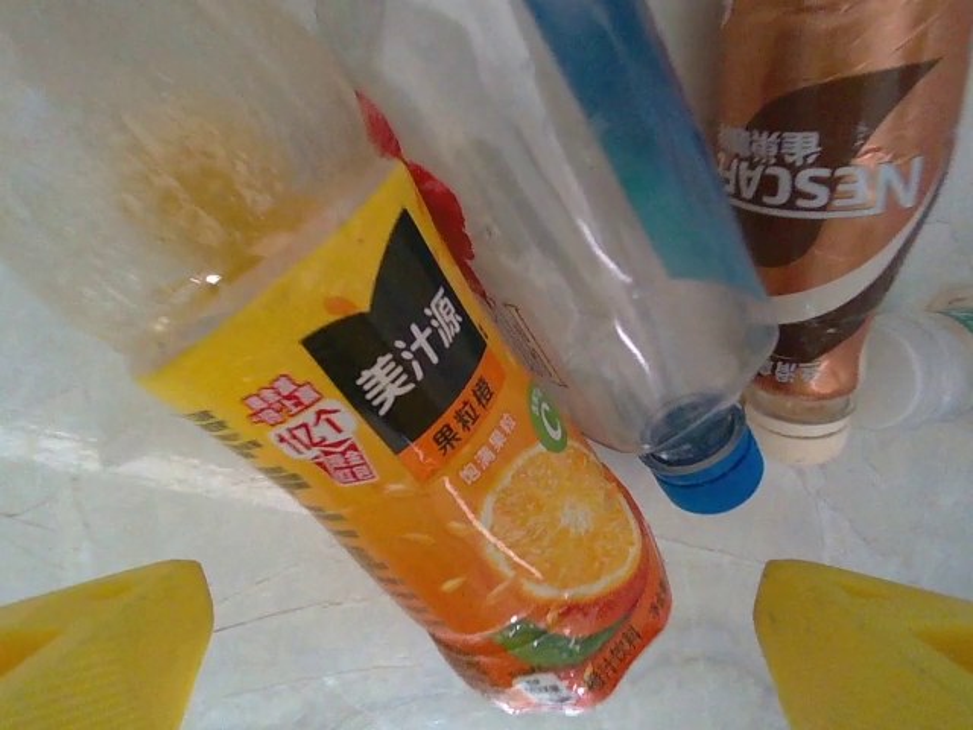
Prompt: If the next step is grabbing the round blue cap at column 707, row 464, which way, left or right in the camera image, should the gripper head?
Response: right

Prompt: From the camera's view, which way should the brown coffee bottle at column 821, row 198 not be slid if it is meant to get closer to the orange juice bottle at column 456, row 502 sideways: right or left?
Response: right

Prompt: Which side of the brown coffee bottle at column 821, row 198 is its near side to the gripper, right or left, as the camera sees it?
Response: left

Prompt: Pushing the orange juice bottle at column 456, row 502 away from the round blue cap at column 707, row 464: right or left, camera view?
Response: left

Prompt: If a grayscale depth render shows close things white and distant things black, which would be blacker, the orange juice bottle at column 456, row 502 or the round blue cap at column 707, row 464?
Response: the round blue cap

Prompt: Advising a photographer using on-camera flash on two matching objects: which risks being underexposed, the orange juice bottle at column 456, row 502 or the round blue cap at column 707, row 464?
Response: the round blue cap

